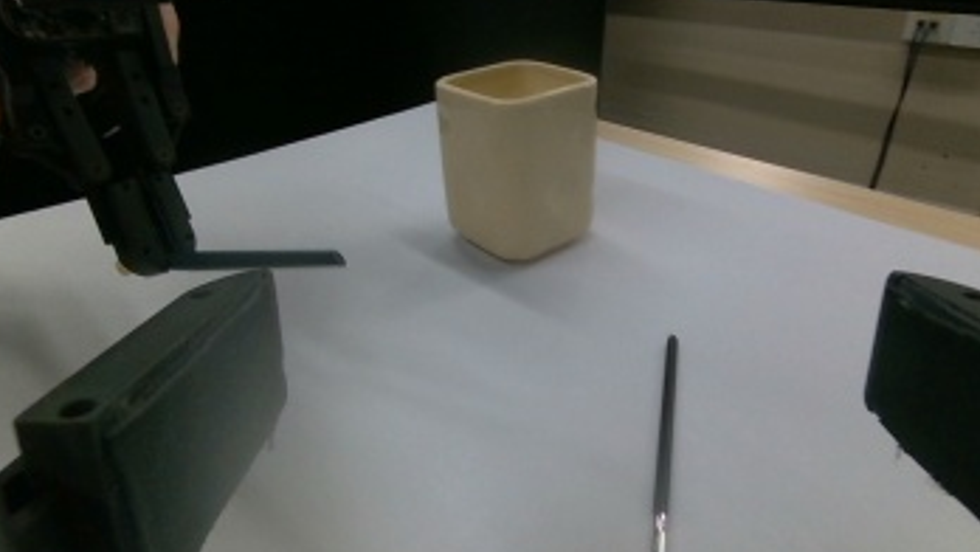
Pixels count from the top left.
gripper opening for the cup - 98 millimeters
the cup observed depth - 359 millimeters
